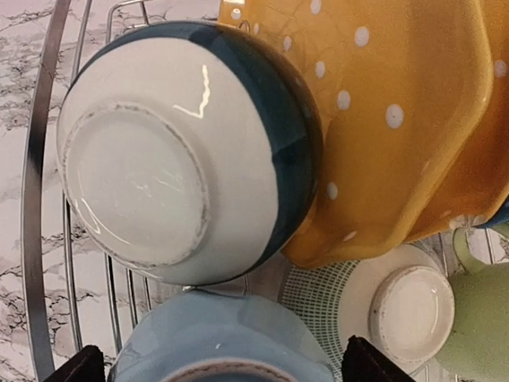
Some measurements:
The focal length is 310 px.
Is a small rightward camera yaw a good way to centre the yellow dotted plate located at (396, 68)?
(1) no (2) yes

2

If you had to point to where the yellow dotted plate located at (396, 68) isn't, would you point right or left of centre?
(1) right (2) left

2

